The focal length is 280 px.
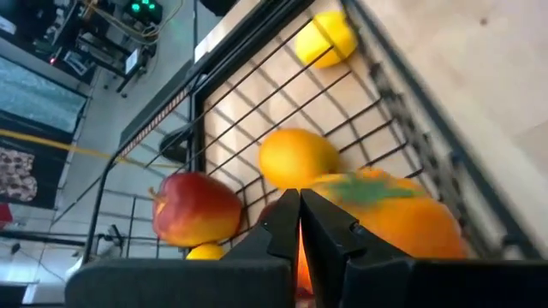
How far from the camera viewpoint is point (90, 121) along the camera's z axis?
4427 mm

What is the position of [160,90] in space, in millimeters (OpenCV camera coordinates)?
(-1204, -690, 2873)

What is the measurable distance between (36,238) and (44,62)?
240.8 centimetres

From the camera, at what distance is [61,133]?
3.88 metres

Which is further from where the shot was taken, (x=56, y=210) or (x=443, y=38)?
(x=56, y=210)

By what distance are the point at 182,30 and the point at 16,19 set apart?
1.83 meters

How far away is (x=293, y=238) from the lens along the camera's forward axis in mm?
67

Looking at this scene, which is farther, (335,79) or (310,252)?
(335,79)

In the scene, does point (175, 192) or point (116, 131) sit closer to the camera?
point (175, 192)

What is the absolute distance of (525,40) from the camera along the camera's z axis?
17.8 cm

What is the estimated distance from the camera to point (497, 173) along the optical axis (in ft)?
0.53

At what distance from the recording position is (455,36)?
209 mm

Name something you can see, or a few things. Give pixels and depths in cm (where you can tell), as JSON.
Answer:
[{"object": "orange pepper", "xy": [390, 213]}, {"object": "red apple", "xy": [197, 205], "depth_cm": 24.0}]

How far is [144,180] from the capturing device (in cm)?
247.1

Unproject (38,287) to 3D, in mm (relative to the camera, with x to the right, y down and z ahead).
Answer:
(-2527, 1395, 2914)

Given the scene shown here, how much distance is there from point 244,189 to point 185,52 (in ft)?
9.43

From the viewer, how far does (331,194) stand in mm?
120

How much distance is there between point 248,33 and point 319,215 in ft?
1.31
